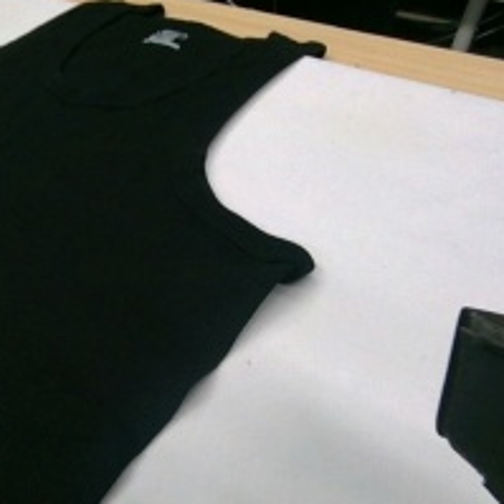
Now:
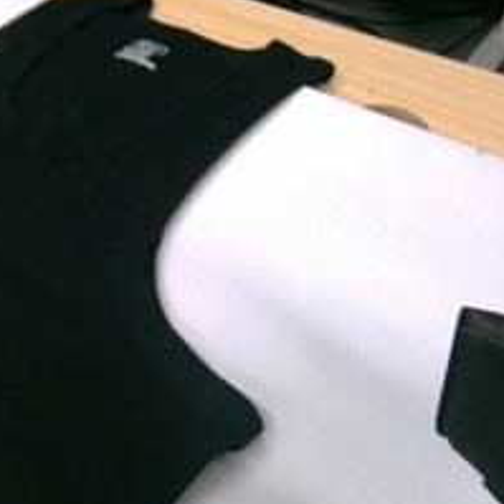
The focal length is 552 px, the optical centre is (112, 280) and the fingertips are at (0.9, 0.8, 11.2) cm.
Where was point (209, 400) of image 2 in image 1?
[265, 248]
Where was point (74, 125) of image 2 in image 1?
[118, 86]
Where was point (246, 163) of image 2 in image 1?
[269, 105]
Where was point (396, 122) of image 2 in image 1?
[383, 76]
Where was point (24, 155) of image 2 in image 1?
[78, 107]
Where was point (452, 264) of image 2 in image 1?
[443, 161]
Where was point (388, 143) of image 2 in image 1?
[379, 88]
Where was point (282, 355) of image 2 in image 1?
[319, 221]
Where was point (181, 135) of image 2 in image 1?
[210, 89]
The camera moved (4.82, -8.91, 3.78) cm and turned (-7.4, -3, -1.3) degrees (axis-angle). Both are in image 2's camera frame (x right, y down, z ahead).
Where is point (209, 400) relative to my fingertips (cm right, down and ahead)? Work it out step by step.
Same point in image 1: (265, 248)
Lens distortion: small
Without the rotation = (265, 248) rotated by (7.4, 3, 1.3) degrees = (301, 178)
Disparity in y = 178 − 400 = -222 px
Pixels from centre = 178 − 280 = -102 px
Depth = (focal length × move down − pixels from centre × move ahead) ÷ disparity = (552 × (-8.91) − (-102) × 3.78) ÷ (-222) = (-4918.32 − (-385.56)) ÷ (-222) = -4532.76 ÷ (-222) = 20.4 cm
Right of the camera = (x − centre x) × depth ÷ focal length = (209 − 112) × 20.4 ÷ 552 = 3.6 cm
Down from the camera = (y − centre y) × depth ÷ focal length = (400 − 280) × 20.4 ÷ 552 = 4.4 cm
From the fingertips = (right, down, depth) − fingertips = (3.6, 4.4, 20.4) − (0.9, 0.8, 11.2) = (2.7, 3.6, 9.2) cm
Between the fingers? no
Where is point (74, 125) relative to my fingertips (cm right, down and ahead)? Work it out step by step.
Same point in image 1: (118, 86)
Lens distortion: small
Without the rotation = (118, 86) rotated by (7.4, 3, 1.3) degrees = (154, 2)
Disparity in y = 2 − 125 = -123 px
Pixels from centre = 2 − 280 = -278 px
Depth = (focal length × move down − pixels from centre × move ahead) ÷ disparity = (552 × (-8.91) − (-278) × 3.78) ÷ (-123) = (-4918.32 − (-1050.84)) ÷ (-123) = -3867.48 ÷ (-123) = 31.4 cm
Right of the camera = (x − centre x) × depth ÷ focal length = (74 − 112) × 31.4 ÷ 552 = -2.2 cm
Down from the camera = (y − centre y) × depth ÷ focal length = (125 − 280) × 31.4 ÷ 552 = -8.8 cm
From the fingertips = (right, down, depth) − fingertips = (-2.2, -8.8, 31.4) − (0.9, 0.8, 11.2) = (-3.1, -9.6, 20.2) cm
Between the fingers? no
